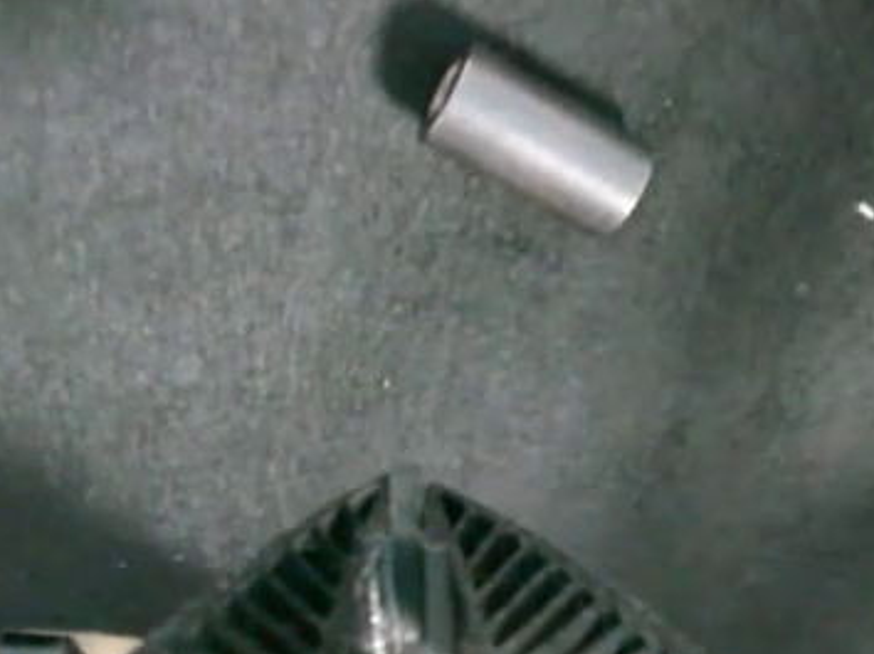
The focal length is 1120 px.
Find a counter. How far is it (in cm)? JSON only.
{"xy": [50, 272], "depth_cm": 19.0}
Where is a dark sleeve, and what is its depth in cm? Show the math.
Pixel: (539, 141)
Opposite edges: (441, 80), (643, 190)
Size in the image = √((643 - 441)² + (190 - 80)²) = 230 px
Actual size ≈ 3.6 cm
Distance from the camera = focal length × actual size / size in the image = 1120 × 3.6 / 230 = 17.5 cm
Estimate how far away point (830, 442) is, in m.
0.211
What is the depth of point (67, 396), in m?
0.199
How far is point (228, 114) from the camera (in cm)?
18.1
